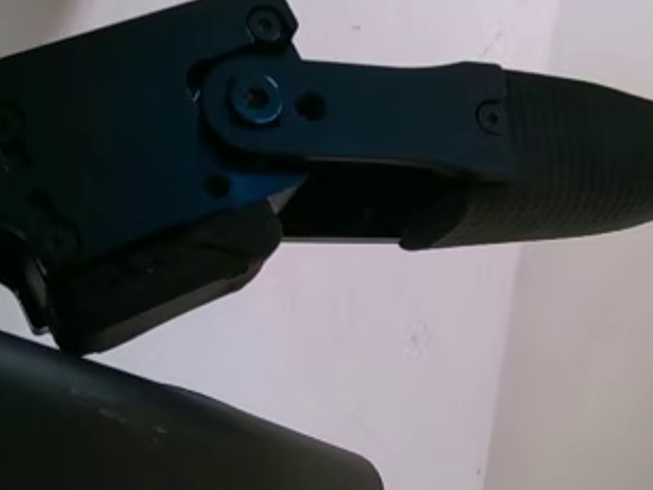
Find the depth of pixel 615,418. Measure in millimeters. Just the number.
842
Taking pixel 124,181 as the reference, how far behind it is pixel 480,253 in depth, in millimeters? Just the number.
508
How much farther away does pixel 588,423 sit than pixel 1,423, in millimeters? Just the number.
785
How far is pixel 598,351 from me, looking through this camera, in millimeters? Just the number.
888
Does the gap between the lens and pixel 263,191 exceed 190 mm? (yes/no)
no
